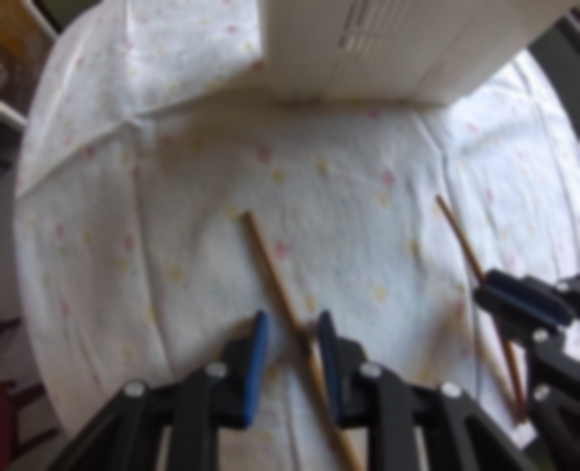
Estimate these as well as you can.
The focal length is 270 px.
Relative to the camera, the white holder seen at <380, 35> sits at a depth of 8.6 cm.
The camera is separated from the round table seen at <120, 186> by 13.0 cm.
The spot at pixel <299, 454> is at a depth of 11.5 cm.
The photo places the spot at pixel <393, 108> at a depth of 14.4 cm.
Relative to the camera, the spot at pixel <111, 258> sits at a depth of 12.5 cm.
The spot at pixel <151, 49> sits 14.5 cm from the camera.
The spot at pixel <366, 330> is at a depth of 12.7 cm.
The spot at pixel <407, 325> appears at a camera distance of 12.8 cm.
